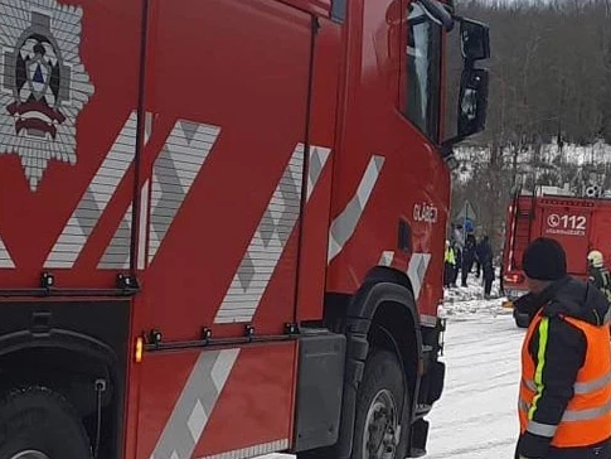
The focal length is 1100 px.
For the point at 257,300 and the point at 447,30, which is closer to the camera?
the point at 257,300

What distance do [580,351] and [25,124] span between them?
2386 mm

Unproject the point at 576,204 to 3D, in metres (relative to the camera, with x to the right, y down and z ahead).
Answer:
(5.90, -0.54, 23.61)

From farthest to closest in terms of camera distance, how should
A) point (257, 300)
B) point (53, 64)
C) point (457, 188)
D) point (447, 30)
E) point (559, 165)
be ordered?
point (559, 165) > point (457, 188) > point (447, 30) > point (257, 300) > point (53, 64)

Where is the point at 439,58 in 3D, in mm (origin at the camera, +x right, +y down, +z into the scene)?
(923, -1181, 7542)

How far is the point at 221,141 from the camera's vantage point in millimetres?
5438

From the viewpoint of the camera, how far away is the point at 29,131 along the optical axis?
4.23 m

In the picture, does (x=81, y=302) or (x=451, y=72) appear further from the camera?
(x=451, y=72)

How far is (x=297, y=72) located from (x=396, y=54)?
120cm

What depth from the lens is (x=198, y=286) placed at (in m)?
5.34

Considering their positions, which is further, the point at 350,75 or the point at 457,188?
the point at 457,188

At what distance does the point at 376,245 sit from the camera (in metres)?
6.97

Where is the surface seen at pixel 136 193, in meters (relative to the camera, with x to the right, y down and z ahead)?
(-0.73, -0.16, 4.86)

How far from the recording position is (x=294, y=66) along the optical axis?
19.8 ft

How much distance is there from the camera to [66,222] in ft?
14.6

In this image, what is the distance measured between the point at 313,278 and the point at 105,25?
2247 millimetres

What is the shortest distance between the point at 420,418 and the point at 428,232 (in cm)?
131

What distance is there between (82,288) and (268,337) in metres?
1.55

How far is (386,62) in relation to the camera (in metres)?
6.97

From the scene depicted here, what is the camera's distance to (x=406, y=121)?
726 cm

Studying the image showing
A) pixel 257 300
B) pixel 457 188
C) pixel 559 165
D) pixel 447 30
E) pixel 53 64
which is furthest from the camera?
pixel 559 165

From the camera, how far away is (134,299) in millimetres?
4874

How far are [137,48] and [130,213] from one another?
71 cm
